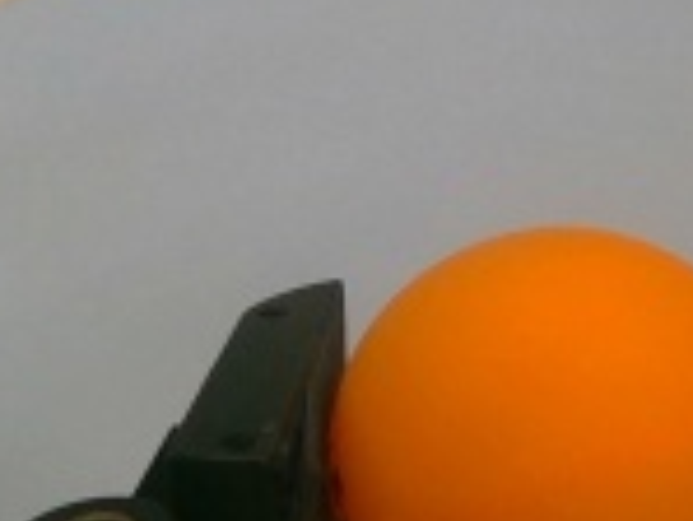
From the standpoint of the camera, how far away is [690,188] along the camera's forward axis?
0.300 m

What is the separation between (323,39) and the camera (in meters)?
0.320

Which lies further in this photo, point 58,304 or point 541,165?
point 541,165

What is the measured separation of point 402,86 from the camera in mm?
312

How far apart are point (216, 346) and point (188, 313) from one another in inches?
0.47

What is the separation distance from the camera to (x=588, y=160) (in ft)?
0.992

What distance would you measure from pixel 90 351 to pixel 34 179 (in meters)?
0.056

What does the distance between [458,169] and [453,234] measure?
0.91 inches

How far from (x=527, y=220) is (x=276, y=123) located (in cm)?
7.8

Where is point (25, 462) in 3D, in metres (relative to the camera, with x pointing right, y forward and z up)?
(-0.074, 0.240, -0.048)

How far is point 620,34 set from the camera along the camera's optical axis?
332 millimetres

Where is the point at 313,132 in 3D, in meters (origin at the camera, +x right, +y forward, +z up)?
(-0.009, 0.300, 0.036)

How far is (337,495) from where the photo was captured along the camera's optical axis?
88mm

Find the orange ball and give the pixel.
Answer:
(565,462)

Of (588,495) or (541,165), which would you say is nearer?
(588,495)

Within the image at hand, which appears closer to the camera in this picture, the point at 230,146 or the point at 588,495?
the point at 588,495

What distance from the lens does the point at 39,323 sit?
0.260 metres

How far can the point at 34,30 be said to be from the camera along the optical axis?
0.314m
